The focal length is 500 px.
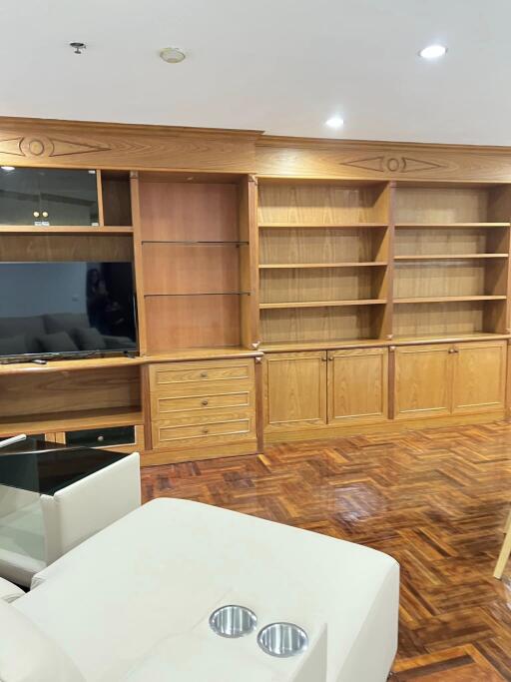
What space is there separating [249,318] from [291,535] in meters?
2.18

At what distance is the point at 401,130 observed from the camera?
140 inches

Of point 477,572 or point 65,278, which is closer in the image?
point 477,572

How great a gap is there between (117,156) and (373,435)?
283cm

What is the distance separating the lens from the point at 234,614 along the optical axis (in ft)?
3.59

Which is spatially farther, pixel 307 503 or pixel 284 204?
pixel 284 204

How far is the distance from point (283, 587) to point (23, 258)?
120 inches

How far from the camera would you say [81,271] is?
3406 millimetres

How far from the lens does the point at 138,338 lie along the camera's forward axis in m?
3.54

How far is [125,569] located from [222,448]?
217 centimetres

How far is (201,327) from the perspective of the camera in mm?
3971

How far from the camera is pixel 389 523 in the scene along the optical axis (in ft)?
8.62

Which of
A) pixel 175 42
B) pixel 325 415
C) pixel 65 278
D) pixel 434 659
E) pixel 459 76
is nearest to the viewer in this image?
pixel 434 659

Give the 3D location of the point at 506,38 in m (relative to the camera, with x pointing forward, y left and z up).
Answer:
(2.17, -1.08, 1.30)

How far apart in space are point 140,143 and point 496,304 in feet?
10.7

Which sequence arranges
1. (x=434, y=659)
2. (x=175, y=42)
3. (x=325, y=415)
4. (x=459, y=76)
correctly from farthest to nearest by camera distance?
1. (x=325, y=415)
2. (x=459, y=76)
3. (x=175, y=42)
4. (x=434, y=659)

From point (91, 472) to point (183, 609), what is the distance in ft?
2.85

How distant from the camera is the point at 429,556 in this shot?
231 cm

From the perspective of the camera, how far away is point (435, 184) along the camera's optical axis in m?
4.19

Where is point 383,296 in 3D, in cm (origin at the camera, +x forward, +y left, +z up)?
(412, -105, 37)

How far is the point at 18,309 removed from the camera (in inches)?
131

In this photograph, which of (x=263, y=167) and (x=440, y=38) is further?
(x=263, y=167)

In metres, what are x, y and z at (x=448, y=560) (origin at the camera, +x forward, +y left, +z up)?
(2.28, -0.87, -0.99)
